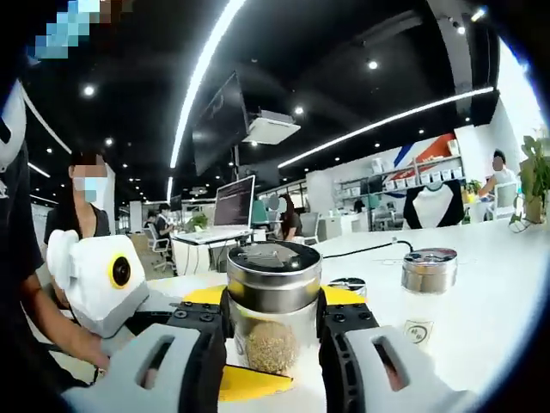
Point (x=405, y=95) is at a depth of 236.6 centimeters.
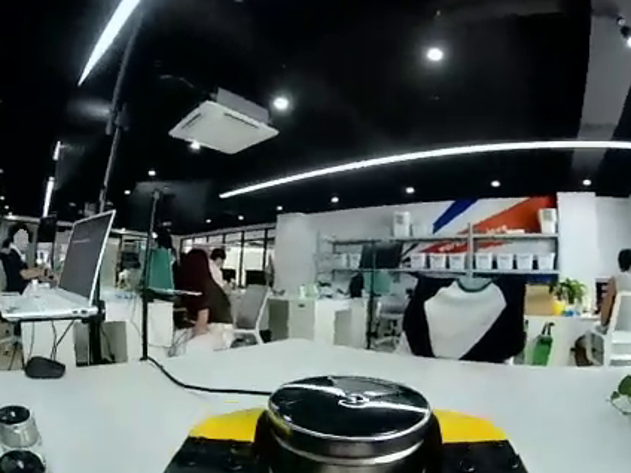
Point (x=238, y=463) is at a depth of 6.3 centimeters.
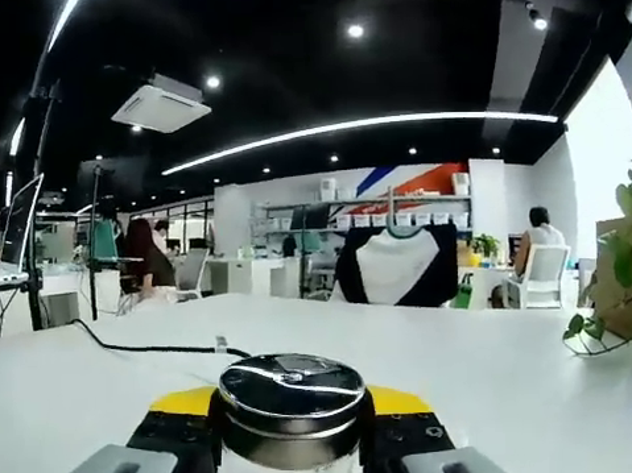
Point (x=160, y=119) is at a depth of 277.5 centimeters.
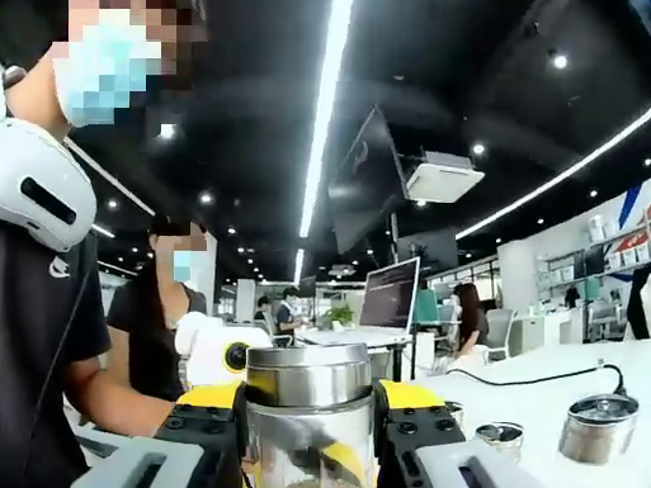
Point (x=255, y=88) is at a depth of 226.9 centimeters.
